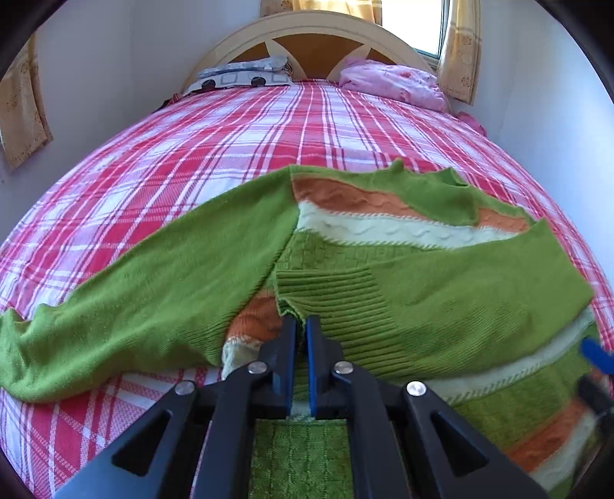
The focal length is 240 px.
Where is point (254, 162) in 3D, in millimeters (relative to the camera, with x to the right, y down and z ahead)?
(-56, -122, 268)

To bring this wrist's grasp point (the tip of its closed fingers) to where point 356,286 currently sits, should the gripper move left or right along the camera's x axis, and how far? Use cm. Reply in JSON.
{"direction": "right", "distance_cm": 3.6}

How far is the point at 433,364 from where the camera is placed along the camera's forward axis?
0.346 feet

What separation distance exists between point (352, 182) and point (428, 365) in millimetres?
183

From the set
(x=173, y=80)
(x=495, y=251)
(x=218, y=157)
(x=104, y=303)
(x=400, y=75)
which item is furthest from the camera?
(x=173, y=80)

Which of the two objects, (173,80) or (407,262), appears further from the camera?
(173,80)

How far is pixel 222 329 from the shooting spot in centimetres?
11.0

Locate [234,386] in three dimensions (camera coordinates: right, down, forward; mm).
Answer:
(-21, 41, 68)

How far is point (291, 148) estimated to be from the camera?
0.301 metres

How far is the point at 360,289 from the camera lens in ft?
0.468

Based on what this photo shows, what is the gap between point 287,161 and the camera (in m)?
0.271

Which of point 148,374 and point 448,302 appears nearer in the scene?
point 148,374

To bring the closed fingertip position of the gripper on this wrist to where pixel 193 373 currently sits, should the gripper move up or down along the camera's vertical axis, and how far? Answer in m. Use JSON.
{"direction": "down", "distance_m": 0.027}

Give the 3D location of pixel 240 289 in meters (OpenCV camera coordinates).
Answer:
(-0.034, 0.017, 0.135)

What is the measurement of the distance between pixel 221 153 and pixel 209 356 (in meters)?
0.273

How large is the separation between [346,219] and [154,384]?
188 mm

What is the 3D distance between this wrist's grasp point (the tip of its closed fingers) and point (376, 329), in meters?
0.044

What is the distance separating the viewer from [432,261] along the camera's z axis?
0.160m

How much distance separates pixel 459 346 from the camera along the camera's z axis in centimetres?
10.9

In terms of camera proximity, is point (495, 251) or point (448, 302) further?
point (495, 251)

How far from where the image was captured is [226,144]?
1.022 ft

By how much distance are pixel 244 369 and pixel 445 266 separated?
0.518 feet

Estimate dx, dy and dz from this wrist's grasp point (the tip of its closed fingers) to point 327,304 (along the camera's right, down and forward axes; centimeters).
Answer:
(1.6, -1.1, 0.2)

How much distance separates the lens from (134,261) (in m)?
0.156

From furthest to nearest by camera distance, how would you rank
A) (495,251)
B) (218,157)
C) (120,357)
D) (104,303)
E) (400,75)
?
1. (400,75)
2. (218,157)
3. (495,251)
4. (104,303)
5. (120,357)

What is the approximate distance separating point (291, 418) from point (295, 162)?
26.2cm

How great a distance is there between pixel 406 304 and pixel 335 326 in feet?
0.159
